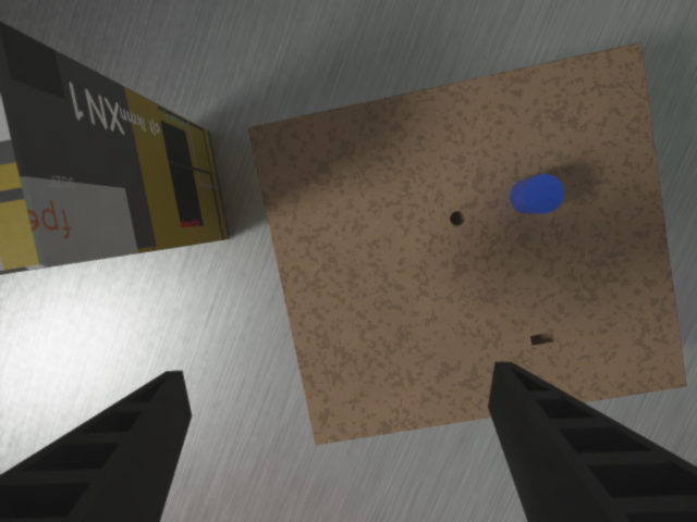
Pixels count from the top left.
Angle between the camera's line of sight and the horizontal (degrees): 83
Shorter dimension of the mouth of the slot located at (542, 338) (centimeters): 0.4
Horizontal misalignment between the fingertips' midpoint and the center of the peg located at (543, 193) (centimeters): 8.6
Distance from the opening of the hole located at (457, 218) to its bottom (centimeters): 0.9
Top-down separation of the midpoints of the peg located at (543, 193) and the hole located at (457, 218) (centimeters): 2.9
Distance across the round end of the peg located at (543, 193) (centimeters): 1.4
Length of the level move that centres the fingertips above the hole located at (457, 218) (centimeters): 6.0
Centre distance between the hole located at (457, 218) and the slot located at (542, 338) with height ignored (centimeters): 6.1
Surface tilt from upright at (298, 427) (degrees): 90
